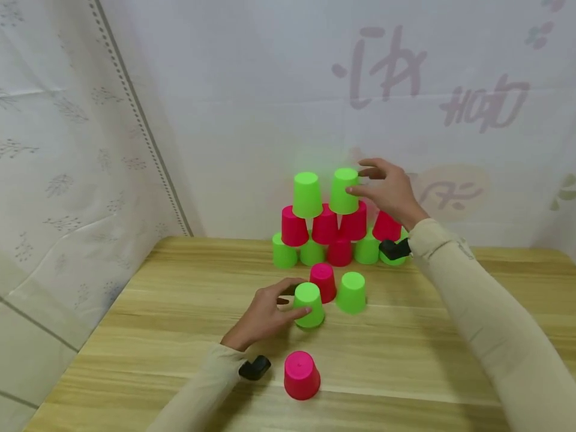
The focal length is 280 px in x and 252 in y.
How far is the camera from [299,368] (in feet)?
1.326

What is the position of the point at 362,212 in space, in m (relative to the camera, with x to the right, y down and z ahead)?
(0.155, -0.008, 0.575)

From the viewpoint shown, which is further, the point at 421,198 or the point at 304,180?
the point at 421,198

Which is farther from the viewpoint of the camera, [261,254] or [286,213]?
[261,254]

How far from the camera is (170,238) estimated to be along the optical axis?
2.530 feet

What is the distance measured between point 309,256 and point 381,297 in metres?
0.183

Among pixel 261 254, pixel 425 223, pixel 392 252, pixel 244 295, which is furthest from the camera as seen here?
pixel 261 254

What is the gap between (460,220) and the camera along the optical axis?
2.002 ft

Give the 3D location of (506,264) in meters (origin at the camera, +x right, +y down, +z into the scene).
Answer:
(0.493, 0.121, 0.608)

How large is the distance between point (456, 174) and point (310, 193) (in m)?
0.315

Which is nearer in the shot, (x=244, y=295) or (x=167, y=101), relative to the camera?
(x=167, y=101)

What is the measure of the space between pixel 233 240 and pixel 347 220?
0.316 metres

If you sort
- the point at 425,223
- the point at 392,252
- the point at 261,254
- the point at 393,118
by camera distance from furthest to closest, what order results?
the point at 261,254, the point at 393,118, the point at 392,252, the point at 425,223

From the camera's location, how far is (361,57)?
1.377ft

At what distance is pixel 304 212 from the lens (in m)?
0.552

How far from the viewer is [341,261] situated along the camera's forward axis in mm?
655

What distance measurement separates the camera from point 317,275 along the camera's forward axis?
0.541 metres

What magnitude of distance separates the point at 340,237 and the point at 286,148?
0.804 ft

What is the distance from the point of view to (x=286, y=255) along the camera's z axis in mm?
638

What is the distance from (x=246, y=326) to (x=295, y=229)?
0.768ft

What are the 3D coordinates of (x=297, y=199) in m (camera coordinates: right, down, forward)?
(0.018, -0.035, 0.534)

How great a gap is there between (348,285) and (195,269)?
36.3cm

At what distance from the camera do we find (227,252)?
27.64 inches
